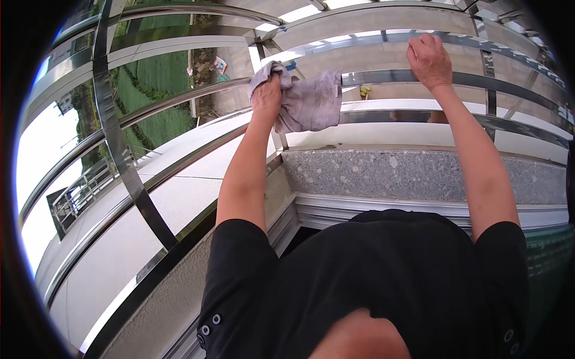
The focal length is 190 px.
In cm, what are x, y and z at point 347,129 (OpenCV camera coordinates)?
(18.2, -19.7, 66.5)

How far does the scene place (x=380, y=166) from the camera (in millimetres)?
417

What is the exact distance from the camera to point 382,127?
1.896 feet

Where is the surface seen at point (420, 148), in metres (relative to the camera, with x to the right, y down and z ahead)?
(0.278, -0.075, 0.353)

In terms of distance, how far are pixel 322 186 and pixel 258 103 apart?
283 mm

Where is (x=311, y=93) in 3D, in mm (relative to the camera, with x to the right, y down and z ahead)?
(30, -220, 424)

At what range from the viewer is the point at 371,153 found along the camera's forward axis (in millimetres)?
415

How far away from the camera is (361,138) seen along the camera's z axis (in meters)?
0.61

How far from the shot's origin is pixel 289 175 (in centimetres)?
56.2

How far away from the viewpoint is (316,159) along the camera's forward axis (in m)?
0.49

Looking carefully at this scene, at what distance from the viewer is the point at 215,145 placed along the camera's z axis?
1.136ft

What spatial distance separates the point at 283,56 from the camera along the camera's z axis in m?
0.43

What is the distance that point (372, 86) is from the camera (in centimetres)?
437.3
